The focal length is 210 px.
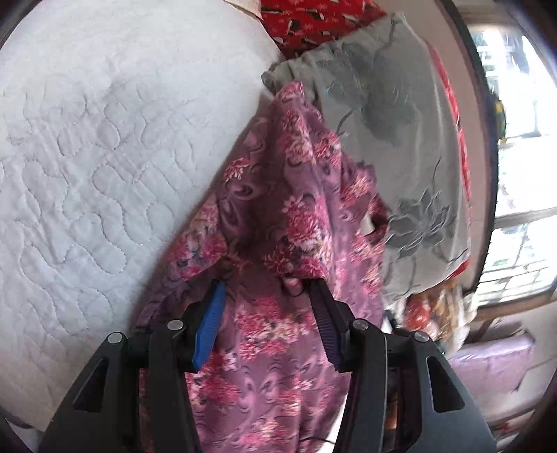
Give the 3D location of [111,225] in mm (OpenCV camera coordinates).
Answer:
(-74, -2, 77)

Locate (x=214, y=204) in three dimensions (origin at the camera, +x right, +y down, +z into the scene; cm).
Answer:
(-3.4, -1.5, 11.9)

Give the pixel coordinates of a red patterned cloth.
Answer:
(313, 21)

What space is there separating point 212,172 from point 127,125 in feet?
0.207

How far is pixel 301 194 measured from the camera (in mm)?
120

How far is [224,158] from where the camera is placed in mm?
141

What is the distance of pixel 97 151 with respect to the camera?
70 mm

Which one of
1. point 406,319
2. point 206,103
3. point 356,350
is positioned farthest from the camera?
point 406,319

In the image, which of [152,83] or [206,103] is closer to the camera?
[152,83]

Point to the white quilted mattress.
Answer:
(87, 156)

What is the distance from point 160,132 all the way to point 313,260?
0.113 m

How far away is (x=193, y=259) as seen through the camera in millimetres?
103

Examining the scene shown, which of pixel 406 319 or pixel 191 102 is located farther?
pixel 406 319

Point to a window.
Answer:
(522, 174)

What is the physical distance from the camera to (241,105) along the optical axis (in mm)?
161

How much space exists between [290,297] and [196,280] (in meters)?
0.056

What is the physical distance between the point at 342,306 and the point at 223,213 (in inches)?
3.18

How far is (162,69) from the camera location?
9.9cm

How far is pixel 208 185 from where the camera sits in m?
0.128

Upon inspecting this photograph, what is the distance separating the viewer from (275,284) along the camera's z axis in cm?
12.4
